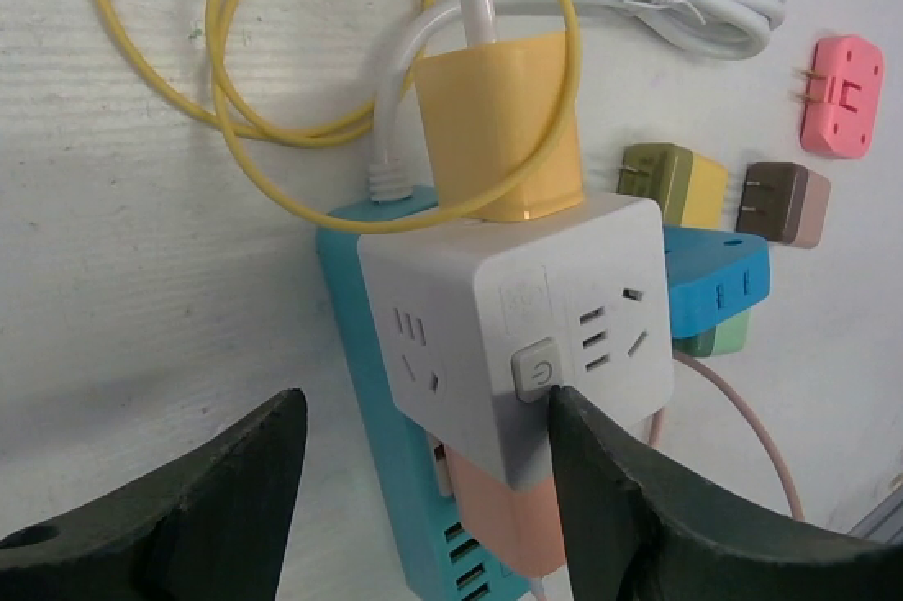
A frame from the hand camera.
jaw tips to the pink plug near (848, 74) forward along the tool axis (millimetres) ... 241
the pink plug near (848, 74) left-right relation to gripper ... right
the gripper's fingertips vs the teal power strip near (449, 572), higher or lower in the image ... higher
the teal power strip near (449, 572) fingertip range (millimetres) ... 100
